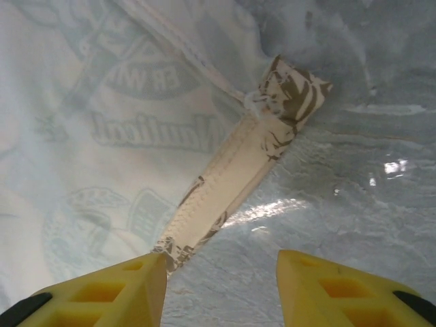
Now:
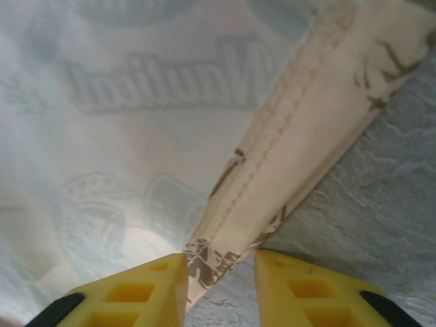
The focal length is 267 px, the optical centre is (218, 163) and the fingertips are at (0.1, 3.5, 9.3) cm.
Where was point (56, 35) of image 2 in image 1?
[90, 95]
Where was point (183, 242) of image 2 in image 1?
[155, 240]
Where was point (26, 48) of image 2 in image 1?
[68, 99]
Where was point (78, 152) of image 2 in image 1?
[84, 171]
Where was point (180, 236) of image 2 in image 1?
[153, 235]
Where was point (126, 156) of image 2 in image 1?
[123, 176]
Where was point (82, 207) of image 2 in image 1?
[76, 214]
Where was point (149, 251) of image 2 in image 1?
[126, 249]
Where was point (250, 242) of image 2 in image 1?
[201, 237]
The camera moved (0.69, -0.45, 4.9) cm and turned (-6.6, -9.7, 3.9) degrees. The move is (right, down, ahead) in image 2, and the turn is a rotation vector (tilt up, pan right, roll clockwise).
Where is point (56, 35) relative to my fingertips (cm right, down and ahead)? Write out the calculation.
Match in image 1: (90, 95)
Lens distortion: small
With the camera's turn undone = (90, 95) rotated by (6.6, 9.7, -3.9) degrees = (134, 74)
Shift in x = 134 - 56 = 78 px
Pixels from centre = 134 - 218 = -84 px
Depth = (focal length * move right - pixels from centre * move ahead) / shift = (267 * 0.69 - (-84) * 4.9) / 78 = (184.23 - (-411.6)) / 78 = 595.83 / 78 = 7.6 cm
Right of the camera = (x - centre x) * depth / focal length = (56 - 218) * 7.6 / 267 = -4.6 cm
Down from the camera = (y - centre y) * depth / focal length = (35 - 163) * 7.6 / 267 = -3.6 cm
From the fingertips = (right, down, depth) - fingertips = (-4.6, -3.6, 7.6) - (0.1, 3.5, 9.3) = (-4.7, -7.1, -1.7) cm
Between the fingers? no
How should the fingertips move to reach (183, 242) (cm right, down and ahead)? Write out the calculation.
Match in image 1: (155, 240)
Lens distortion: small
With the camera's turn undone = (155, 240) rotated by (6.6, 9.7, -3.9) degrees = (206, 209)
Shift in y = 209 - 242 = -33 px
Pixels from centre = 209 - 163 = 46 px
Depth = (focal length * move down - pixels from centre * move ahead) / shift = (267 * (-0.45) - 46 * 4.9) / (-33) = (-120.15 - 225.4) / (-33) = -345.55 / (-33) = 10.5 cm
Right of the camera = (x - centre x) * depth / focal length = (183 - 218) * 10.5 / 267 = -1.4 cm
Down from the camera = (y - centre y) * depth / focal length = (242 - 163) * 10.5 / 267 = 3.1 cm
From the fingertips = (right, down, depth) - fingertips = (-1.4, 3.1, 10.5) - (0.1, 3.5, 9.3) = (-1.5, -0.4, 1.2) cm
Between the fingers? maybe
